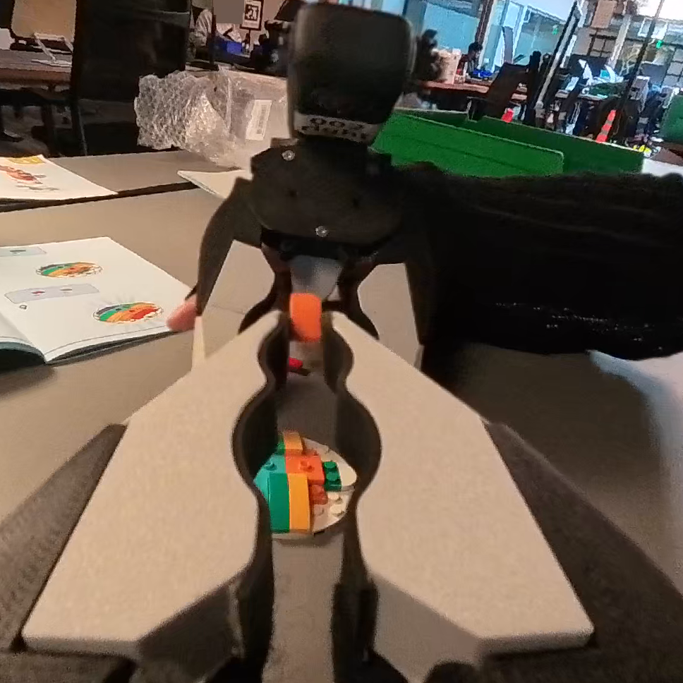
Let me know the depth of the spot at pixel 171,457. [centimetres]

8.6

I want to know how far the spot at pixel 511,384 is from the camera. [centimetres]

36.1

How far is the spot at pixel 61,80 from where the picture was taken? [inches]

88.4

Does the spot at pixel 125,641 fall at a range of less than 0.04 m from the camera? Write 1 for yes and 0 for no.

0

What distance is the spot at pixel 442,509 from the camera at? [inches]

3.1

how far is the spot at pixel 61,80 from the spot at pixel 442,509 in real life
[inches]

104.4

